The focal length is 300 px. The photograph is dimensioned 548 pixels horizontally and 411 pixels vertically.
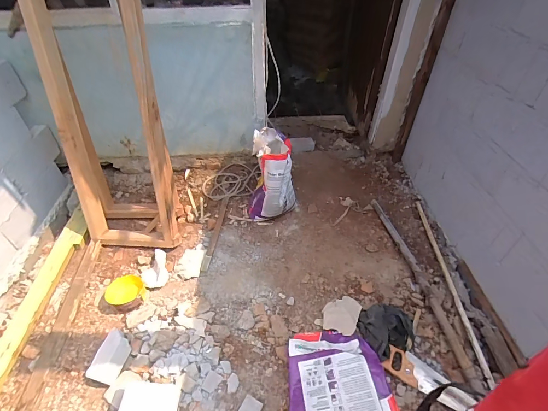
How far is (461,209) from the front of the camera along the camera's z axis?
62.00 inches

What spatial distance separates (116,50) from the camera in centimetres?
159.0

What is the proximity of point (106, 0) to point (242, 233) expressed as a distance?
147.3 centimetres

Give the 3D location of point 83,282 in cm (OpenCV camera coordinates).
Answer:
(-97.7, 39.8, 156.5)

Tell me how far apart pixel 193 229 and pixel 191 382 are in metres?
0.866

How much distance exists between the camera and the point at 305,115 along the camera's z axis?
2.626m

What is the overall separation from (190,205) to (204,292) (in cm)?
69.1

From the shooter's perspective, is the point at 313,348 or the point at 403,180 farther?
the point at 403,180

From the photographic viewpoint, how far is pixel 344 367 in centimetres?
123.0

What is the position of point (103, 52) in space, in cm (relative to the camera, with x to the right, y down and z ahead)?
(-90.4, -80.8, 161.0)

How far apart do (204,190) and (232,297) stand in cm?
88.4

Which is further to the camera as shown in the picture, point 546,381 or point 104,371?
point 104,371

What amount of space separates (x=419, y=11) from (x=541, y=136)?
941 millimetres

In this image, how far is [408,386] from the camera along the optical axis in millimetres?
1227

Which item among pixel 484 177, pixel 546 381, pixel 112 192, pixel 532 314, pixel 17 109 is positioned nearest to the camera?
pixel 546 381

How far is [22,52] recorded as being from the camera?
1682 mm

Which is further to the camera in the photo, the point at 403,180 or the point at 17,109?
the point at 403,180

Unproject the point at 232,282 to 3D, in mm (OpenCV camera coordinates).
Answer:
(-213, 400, 1574)

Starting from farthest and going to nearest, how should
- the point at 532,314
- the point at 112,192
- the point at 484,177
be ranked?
the point at 112,192 > the point at 484,177 > the point at 532,314

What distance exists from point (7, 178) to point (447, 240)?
245.2 cm

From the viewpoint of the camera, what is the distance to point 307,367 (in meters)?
1.221

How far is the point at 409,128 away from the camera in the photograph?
2119 mm

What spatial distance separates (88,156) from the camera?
1711mm
